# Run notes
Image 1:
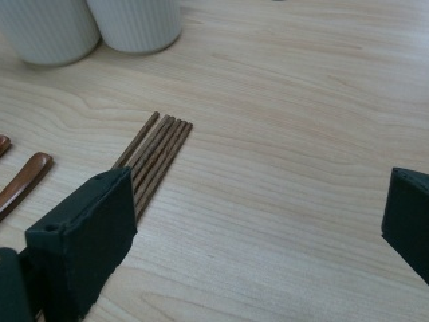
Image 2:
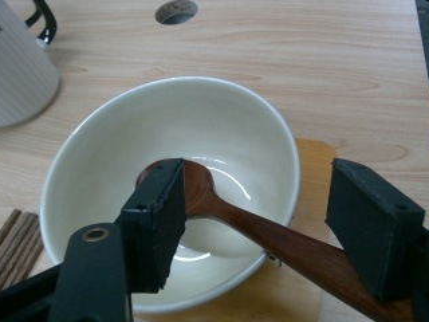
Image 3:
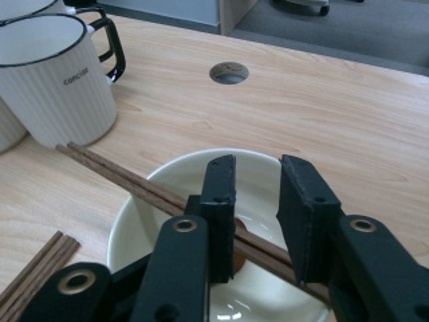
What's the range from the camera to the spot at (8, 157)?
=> It's 293 mm away.
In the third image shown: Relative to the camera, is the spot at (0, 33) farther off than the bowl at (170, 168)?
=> yes
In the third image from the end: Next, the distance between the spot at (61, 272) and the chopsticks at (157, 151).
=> My estimate is 161 mm.
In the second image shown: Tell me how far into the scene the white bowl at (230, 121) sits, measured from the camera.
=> It's roughly 173 mm from the lens.
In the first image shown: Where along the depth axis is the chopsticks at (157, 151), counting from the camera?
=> The chopsticks at (157, 151) sits about 222 mm away.
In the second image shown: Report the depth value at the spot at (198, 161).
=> Approximately 197 mm.
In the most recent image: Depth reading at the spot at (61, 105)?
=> Depth: 252 mm.
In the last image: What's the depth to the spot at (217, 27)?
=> 1563 mm or so.
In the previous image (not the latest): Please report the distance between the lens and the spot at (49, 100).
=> I'd say 277 mm.
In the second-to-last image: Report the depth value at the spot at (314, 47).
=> 265 mm or so.
